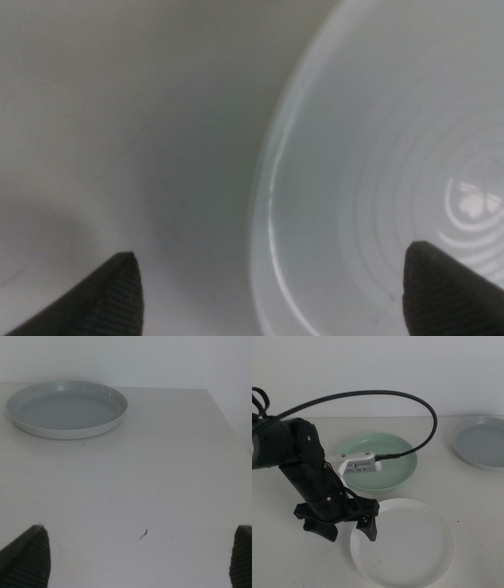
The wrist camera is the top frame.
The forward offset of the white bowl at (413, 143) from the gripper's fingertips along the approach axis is 39 mm.
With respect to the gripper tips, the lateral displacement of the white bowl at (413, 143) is 48 mm right.
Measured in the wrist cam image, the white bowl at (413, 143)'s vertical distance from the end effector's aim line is 29 mm up.
